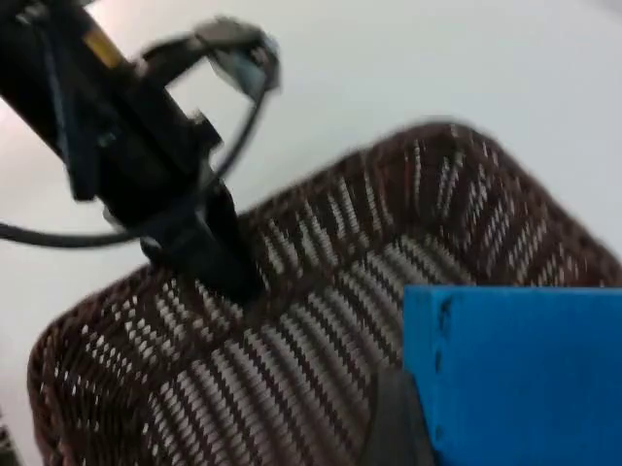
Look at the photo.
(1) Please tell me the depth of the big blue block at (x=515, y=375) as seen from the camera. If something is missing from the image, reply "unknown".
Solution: Around 8.3 centimeters.
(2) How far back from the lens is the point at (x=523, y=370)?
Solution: That's 8.3 centimeters.
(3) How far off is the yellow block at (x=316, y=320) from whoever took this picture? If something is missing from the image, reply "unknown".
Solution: unknown
